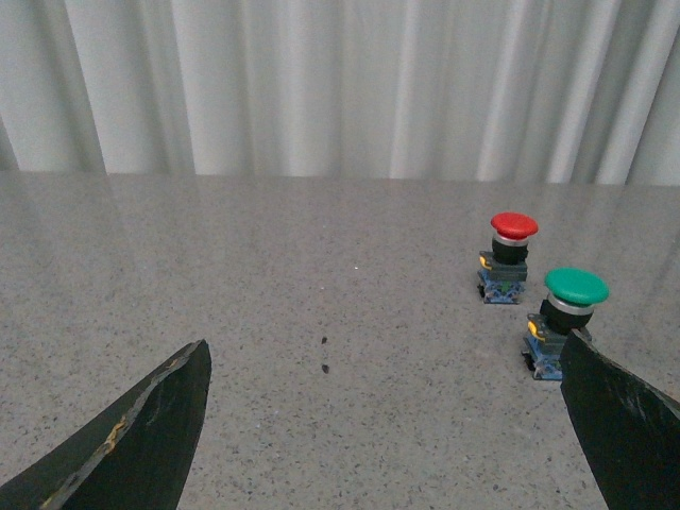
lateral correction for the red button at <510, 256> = right
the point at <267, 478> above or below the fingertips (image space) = below
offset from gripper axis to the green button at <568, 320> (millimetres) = right by 141; down by 102
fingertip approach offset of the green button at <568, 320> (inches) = 5.6
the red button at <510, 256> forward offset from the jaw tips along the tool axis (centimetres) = 23.8
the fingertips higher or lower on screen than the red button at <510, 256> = lower
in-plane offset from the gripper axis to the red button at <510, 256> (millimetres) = right by 138; down by 108
